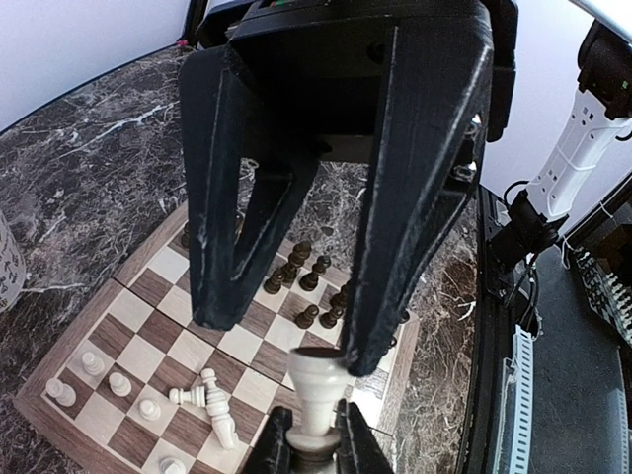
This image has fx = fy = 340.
Q: Where along the depth axis is the spot at (156,278), counting from the camera?
[A] 14.2 centimeters
[B] 27.9 centimeters
A: [B] 27.9 centimeters
Q: How far does the camera sit from the spot at (347,374)?
[A] 7.4 centimeters
[B] 15.8 centimeters
A: [A] 7.4 centimeters
Q: How long would a straight line from the spot at (156,278) to the spot at (347,374) be?
[A] 12.2 centimeters
[B] 51.3 centimeters
[C] 25.0 centimeters
[D] 105.3 centimeters
A: [C] 25.0 centimeters
Q: So how far away from us is the spot at (47,39) in this picture?
[A] 67.5 centimeters
[B] 8.3 centimeters
[C] 16.7 centimeters
[D] 33.6 centimeters
A: [D] 33.6 centimeters
Q: What's the distance from my viewpoint to the spot at (356,412)?
[A] 12.1 centimeters
[B] 5.5 centimeters
[C] 3.7 centimeters
[D] 8.1 centimeters
A: [D] 8.1 centimeters
Q: In this photo, does the spot at (215,130) lie less than 4.6 centimeters from the point the shot was taken from?
[A] No
[B] Yes
A: [A] No
Q: Calculate the distance from the spot at (215,130) to the spot at (356,412).
[A] 5.5 centimeters
[B] 12.1 centimeters
[C] 18.0 centimeters
[D] 8.1 centimeters
A: [D] 8.1 centimeters
